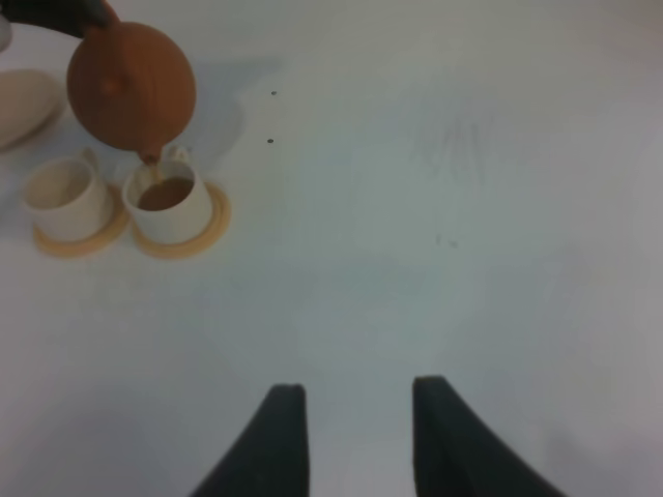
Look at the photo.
1. From the camera, how far is pixel (122, 286)?
431 mm
2. Tell me how far into the scene pixel (40, 264) sits, measured from the camera.
452 mm
3. please estimate depth for pixel (94, 439)
364 mm
4. What is the distance between pixel (453, 292) and pixel (529, 36), measured point to point?
273 mm
5. depth from camera for pixel (71, 123)
545 mm
6. Let me know the depth of pixel (544, 205).
428 mm
7. How much distance separates the camera from pixel (529, 36)?
541 mm
8. Find the depth of pixel (453, 292).
394 mm
